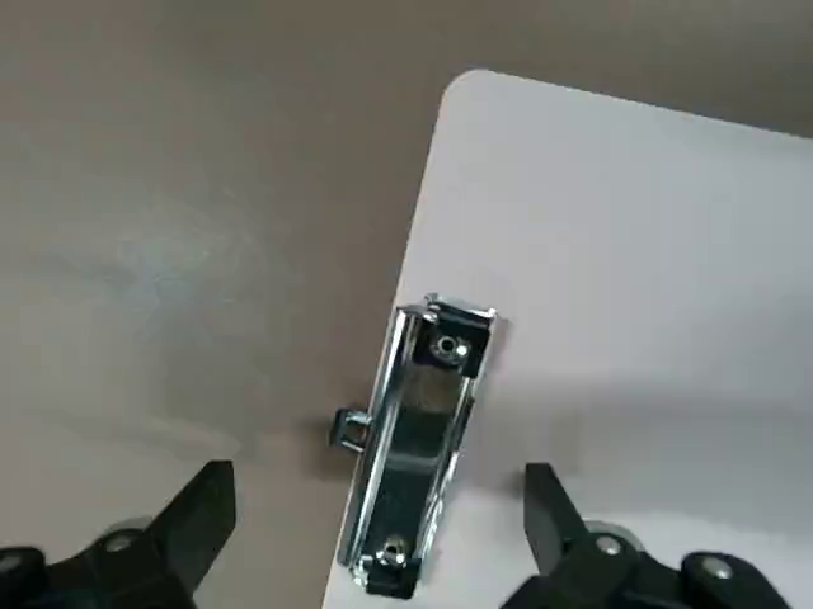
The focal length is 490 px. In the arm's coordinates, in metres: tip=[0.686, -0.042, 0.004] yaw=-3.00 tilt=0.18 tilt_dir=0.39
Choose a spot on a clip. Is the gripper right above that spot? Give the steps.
Clip: at (408, 437)
Going straight down, the gripper lands at: (382, 471)
Offset right in the image ~ 0.009 m
Offset up in the image ~ 0.013 m
Image right, in the arm's axes = (cos(yaw), sin(yaw)) = (cos(-3.00), sin(-3.00)) = (-0.990, -0.141)
Image up, in the arm's axes = (-sin(yaw), cos(yaw)) = (0.141, -0.990)
Move = offset right * image right + offset up * image up = 0.009 * (-0.990, -0.141) + 0.013 * (0.141, -0.990) = (-0.007, -0.014) m
New position = tip + move = (0.686, -0.042) + (-0.007, -0.014) = (0.679, -0.056) m
Distance to move = sqrt((-0.007)**2 + (-0.014)**2) = 0.016 m
Lined up (within 0.02 m)? 0.016 < 0.02, so yes
